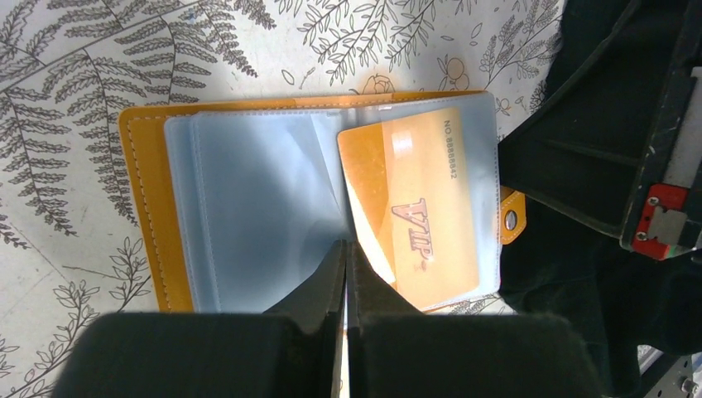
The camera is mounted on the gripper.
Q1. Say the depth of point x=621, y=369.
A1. ~0.195 m

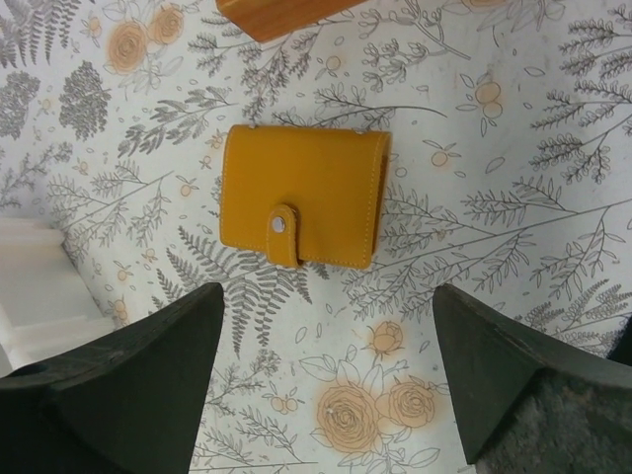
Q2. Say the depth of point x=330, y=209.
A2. ~0.243 m

